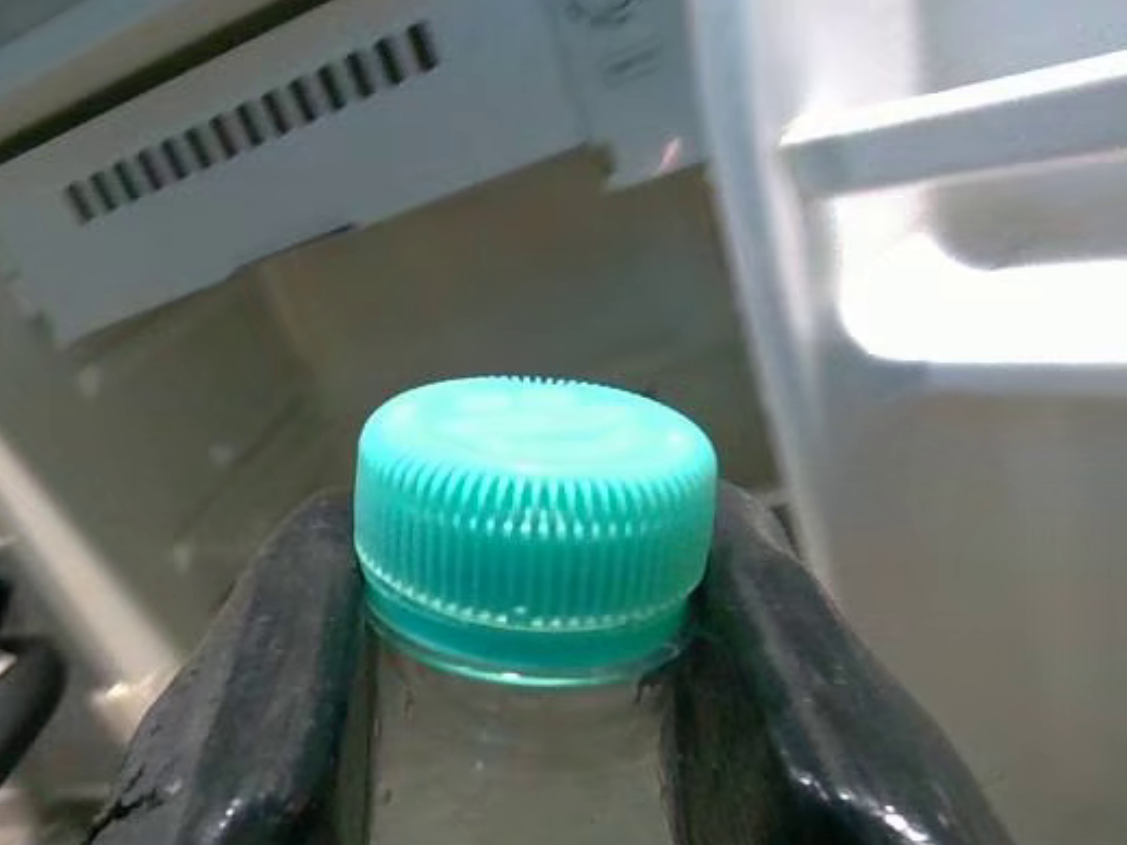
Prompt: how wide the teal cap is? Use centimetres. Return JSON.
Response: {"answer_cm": 3.0}

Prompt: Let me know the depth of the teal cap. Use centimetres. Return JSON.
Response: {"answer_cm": 6.4}

